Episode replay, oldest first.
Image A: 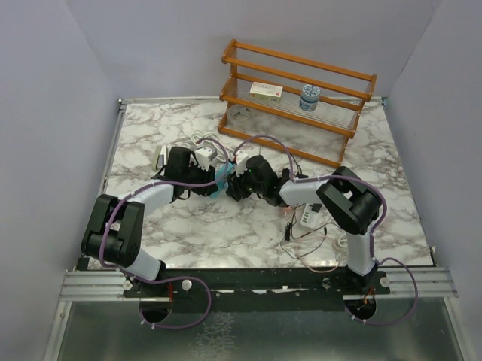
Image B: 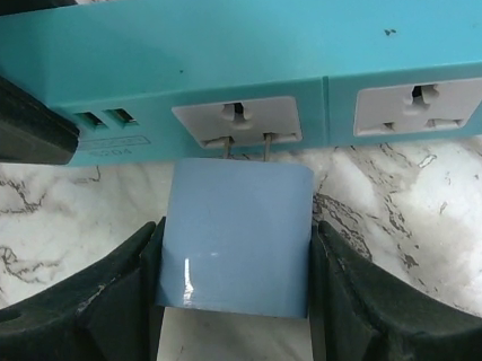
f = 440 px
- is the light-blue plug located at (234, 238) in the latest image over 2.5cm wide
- yes
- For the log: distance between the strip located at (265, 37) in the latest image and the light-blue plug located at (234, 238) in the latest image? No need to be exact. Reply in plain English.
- The segment joining the strip located at (265, 37) in the latest image and the light-blue plug located at (234, 238) in the latest image has a length of 5cm.
